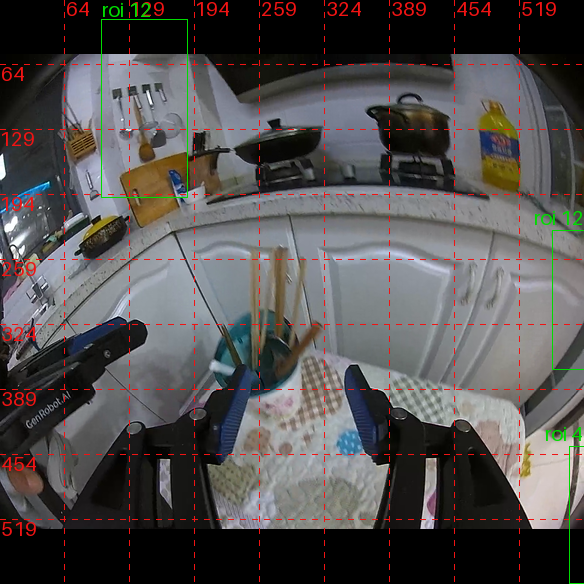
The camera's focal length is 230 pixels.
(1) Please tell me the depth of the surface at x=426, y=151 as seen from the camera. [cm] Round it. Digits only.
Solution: 40
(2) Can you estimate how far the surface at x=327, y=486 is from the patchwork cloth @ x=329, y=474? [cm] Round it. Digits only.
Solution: 2
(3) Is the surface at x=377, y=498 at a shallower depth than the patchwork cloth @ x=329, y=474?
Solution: Yep.
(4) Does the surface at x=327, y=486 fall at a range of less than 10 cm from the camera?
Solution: Nope.
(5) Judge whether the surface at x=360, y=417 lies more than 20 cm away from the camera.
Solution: Nope.
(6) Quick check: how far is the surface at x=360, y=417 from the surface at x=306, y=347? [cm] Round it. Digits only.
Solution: 13
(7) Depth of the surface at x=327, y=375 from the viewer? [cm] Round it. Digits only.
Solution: 38
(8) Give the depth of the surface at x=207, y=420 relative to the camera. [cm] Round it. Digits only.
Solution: 8
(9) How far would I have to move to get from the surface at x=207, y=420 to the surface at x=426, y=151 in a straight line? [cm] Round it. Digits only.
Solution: 68
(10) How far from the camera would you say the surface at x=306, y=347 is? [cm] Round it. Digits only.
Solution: 22
